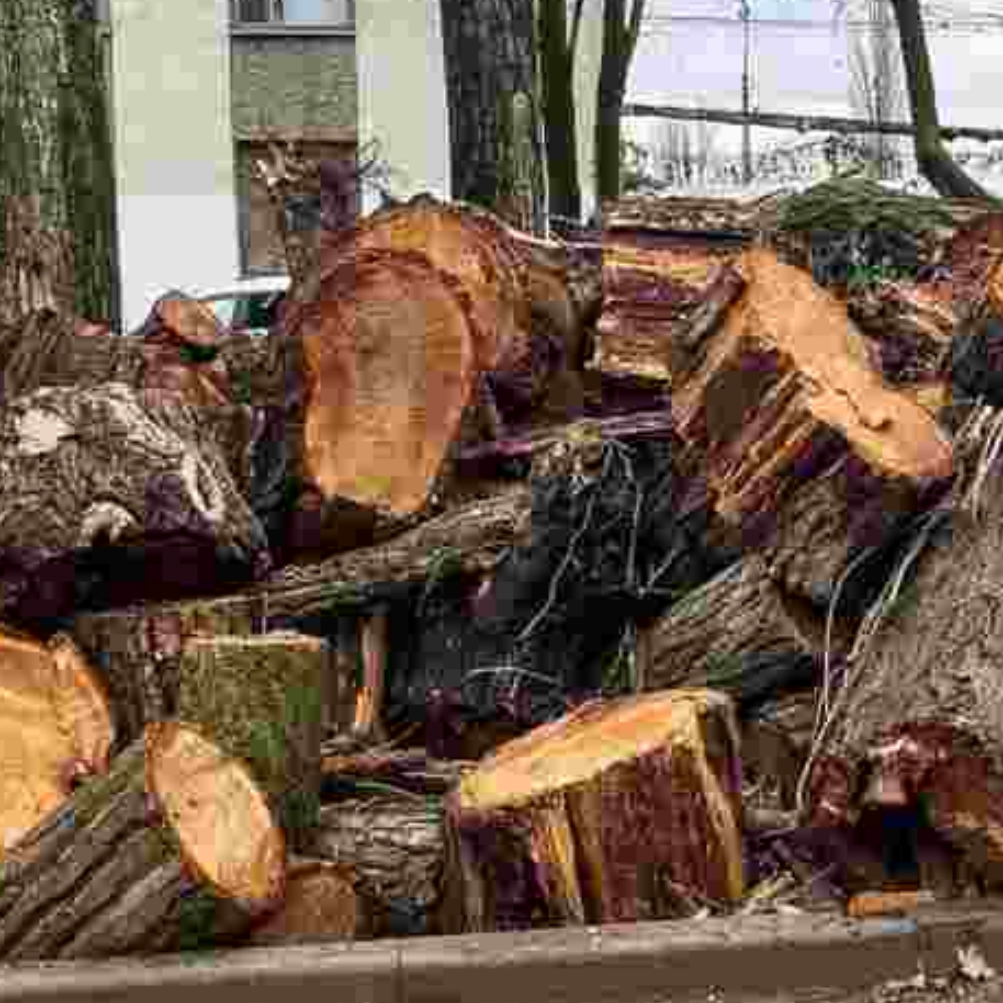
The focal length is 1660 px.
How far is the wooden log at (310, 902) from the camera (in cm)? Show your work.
Edges: (251, 933), (370, 933)
True size ≈ 27.9 cm
Size in pixels = 370 − 251 = 119 px
Depth = focal length × true size ÷ size in pixels = 1660 × 27.9 ÷ 119 = 389.2 cm
